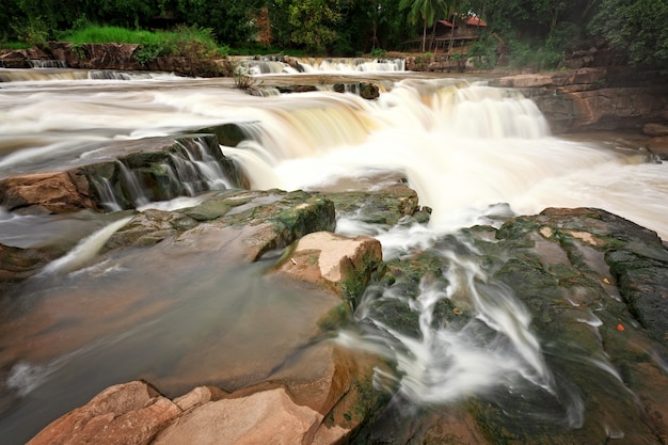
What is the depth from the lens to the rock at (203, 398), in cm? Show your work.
Edge pixels: (176, 405), (222, 389)
True size across the line of sight ≈ 23.4 cm
Apparent size = √((222 − 176)² + (405 − 389)²) = 49 px
Focal length ≈ 350 px
Distance = focal length × true size / apparent size = 350 × 23.4 / 49 = 167.1 cm
